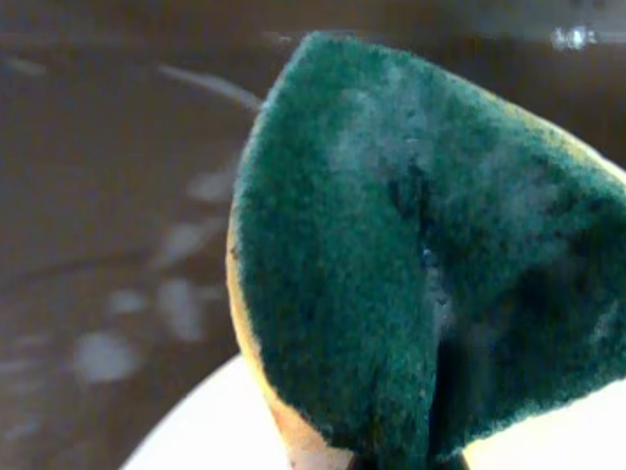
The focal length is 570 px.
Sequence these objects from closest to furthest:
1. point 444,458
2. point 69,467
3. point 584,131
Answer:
point 444,458 → point 69,467 → point 584,131

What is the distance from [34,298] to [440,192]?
4.28 inches

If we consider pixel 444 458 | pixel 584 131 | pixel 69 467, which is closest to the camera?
pixel 444 458

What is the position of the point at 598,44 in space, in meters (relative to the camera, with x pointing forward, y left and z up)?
(0.178, -0.094, 0.063)

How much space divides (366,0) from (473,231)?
3.90 inches

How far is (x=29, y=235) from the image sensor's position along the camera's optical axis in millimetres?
153

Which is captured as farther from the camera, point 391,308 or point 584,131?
point 584,131

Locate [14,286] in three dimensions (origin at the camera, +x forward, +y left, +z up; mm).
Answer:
(151, 71, -13)

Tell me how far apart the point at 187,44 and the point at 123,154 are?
0.033m

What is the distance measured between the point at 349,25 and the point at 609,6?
0.283ft

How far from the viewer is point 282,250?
0.293ft

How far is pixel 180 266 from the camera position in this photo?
0.513ft

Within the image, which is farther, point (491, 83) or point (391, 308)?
point (491, 83)

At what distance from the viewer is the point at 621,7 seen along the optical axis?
0.573ft

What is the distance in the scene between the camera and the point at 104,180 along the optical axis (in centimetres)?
15.6

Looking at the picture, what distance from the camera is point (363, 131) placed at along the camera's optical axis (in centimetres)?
9.3

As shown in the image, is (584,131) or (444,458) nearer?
(444,458)

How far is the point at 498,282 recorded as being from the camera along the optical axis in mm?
87

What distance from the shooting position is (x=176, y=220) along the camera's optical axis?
0.515 ft

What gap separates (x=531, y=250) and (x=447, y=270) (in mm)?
14

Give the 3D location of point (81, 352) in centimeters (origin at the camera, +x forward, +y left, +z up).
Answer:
(15.2, 5.6, -3.0)

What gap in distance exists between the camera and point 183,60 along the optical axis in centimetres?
16.0
